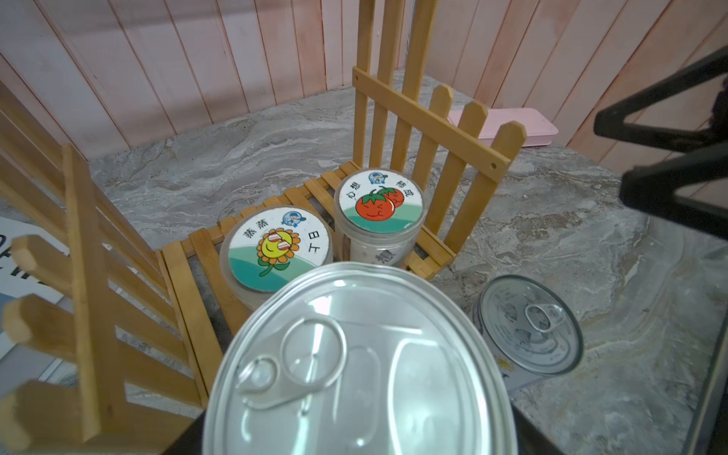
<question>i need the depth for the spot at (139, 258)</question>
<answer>Maybe 22.2 centimeters.</answer>
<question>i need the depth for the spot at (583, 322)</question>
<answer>Maybe 28.0 centimeters.</answer>
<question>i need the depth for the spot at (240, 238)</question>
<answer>Maybe 19.2 centimeters.</answer>
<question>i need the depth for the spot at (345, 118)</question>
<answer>Maybe 50.8 centimeters.</answer>
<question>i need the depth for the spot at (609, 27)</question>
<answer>Maybe 43.1 centimeters.</answer>
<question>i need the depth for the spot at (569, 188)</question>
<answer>Maybe 41.5 centimeters.</answer>
